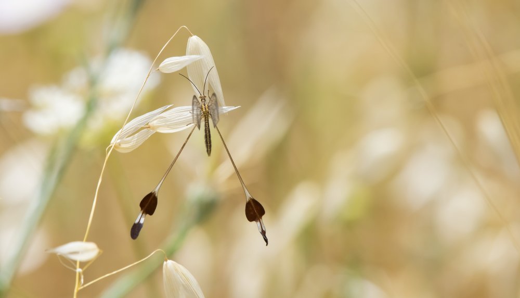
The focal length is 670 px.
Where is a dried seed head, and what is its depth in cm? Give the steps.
Position in the image: (203, 68)
Opposite edges: (191, 36), (221, 106)
Span in the image = √((221 − 191)² + (106 − 36)²) = 76 px
Real span ≈ 2.2 cm
Depth = focal length × real span / span in the image = 670 × 2.2 / 76 = 19.4 cm
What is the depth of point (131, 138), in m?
0.187
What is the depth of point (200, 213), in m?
0.271
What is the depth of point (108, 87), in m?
0.293
